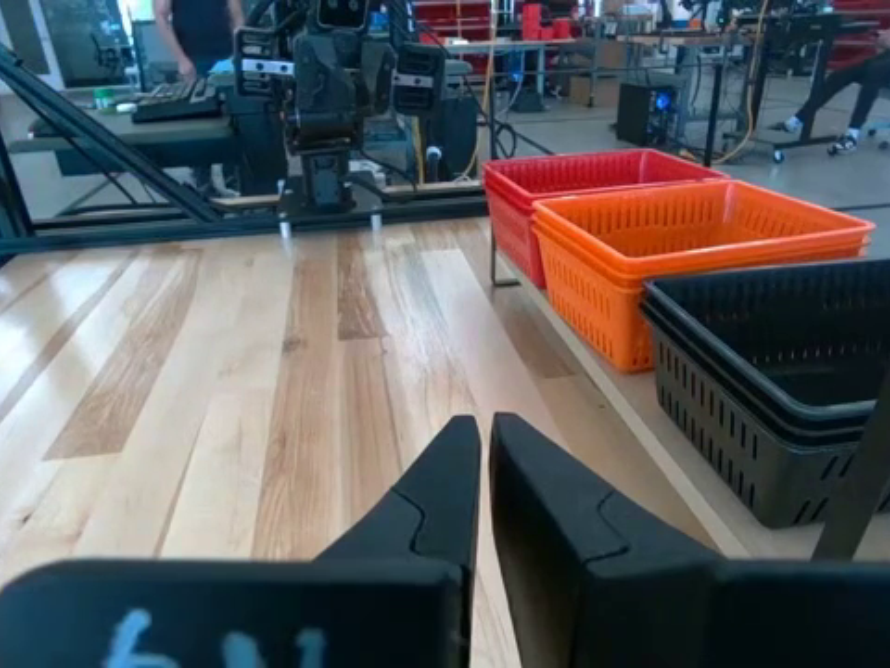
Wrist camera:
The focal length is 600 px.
Is the orange basket @ (688, 229) at a distance of less than 30 centimeters from the tips of the gripper fingers? (Y/N) -> N
